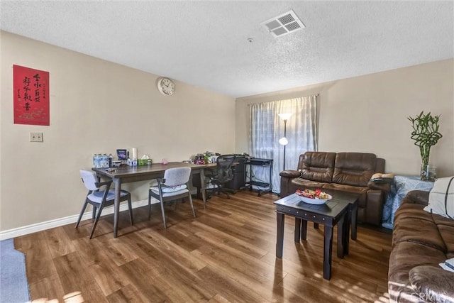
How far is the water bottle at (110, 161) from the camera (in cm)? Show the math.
Opposite edges: (110, 153), (110, 167)
Real size ≈ 22.0 cm
Apparent size = 167 - 153 = 14 px
Focal length ≈ 200 px
Distance from the camera = focal length · real size / apparent size = 200 · 22.0 / 14 = 314.3 cm
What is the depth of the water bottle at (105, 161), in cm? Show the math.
Opposite edges: (104, 153), (104, 167)
Real size ≈ 21.0 cm
Apparent size = 167 - 153 = 14 px
Distance from the camera = focal length · real size / apparent size = 200 · 21.0 / 14 = 300.0 cm
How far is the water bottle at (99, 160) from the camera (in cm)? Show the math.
Opposite edges: (98, 153), (98, 167)
Real size ≈ 20.7 cm
Apparent size = 167 - 153 = 14 px
Distance from the camera = focal length · real size / apparent size = 200 · 20.7 / 14 = 295.7 cm
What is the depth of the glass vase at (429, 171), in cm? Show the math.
Opposite edges: (428, 164), (428, 180)
Real size ≈ 22.0 cm
Apparent size = 180 - 164 = 16 px
Distance from the camera = focal length · real size / apparent size = 200 · 22.0 / 16 = 275.0 cm
